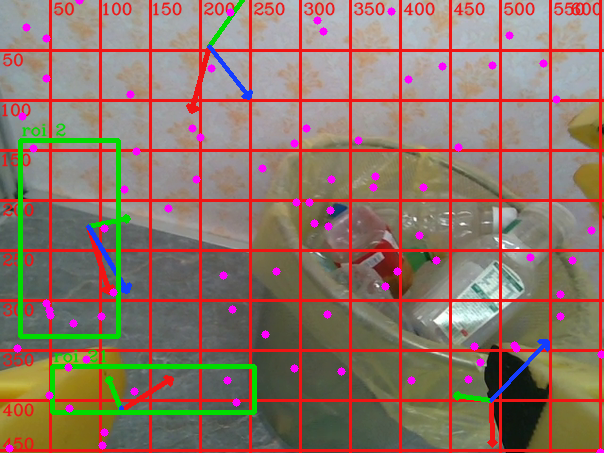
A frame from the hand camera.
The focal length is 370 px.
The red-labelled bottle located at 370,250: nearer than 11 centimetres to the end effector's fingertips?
No
